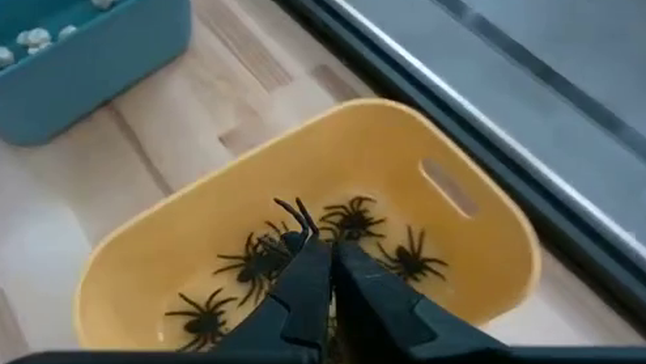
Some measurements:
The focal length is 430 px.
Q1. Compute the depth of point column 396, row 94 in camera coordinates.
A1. Roughly 0.259 meters.

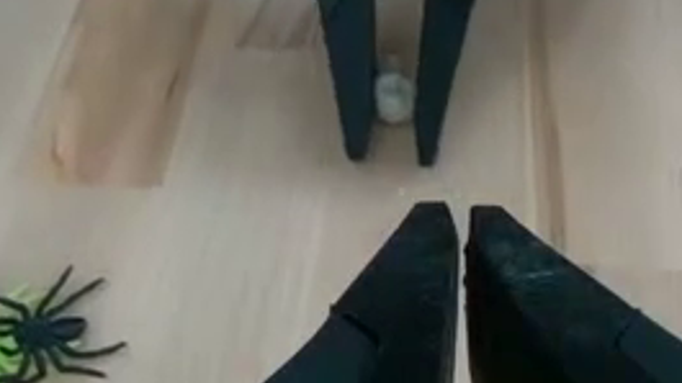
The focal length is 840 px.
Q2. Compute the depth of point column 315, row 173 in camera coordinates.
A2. Roughly 0.219 meters.

